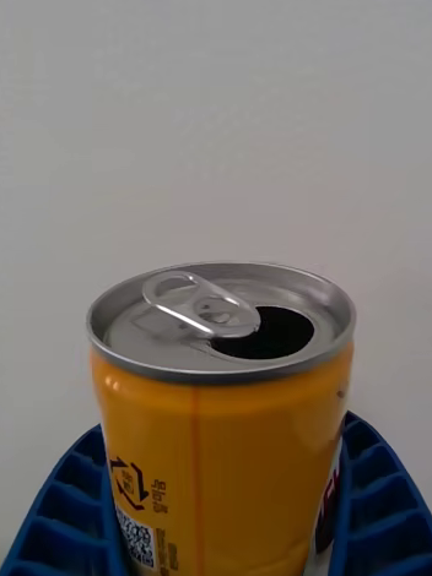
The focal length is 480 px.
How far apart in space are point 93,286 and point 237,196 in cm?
6.9

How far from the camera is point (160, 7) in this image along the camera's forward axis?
151 mm

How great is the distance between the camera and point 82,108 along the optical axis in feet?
0.552

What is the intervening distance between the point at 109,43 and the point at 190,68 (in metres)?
0.029

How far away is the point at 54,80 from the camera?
16.7cm

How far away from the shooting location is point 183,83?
0.516 feet

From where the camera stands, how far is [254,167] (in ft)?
0.532

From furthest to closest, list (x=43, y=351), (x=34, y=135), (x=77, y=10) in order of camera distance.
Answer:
(x=43, y=351)
(x=34, y=135)
(x=77, y=10)

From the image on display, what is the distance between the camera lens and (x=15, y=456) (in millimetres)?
241

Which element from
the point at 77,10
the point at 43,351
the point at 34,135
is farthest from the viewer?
the point at 43,351

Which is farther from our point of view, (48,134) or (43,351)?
(43,351)

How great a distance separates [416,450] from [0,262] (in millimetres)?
181

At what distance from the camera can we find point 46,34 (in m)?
0.162

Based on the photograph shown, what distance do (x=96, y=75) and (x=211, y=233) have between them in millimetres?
68

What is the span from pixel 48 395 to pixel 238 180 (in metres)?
0.131

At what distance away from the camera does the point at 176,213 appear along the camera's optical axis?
17.3cm

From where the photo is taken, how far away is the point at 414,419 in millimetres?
177

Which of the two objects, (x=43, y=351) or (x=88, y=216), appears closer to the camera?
(x=88, y=216)

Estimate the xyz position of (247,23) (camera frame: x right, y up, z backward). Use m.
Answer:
(0.010, 0.084, -0.148)

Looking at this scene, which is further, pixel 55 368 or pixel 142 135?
pixel 55 368

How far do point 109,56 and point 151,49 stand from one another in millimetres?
15

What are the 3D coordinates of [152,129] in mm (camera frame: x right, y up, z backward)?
(-22, 55, -165)

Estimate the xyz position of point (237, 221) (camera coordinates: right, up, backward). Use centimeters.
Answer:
(0.8, 2.4, -16.9)
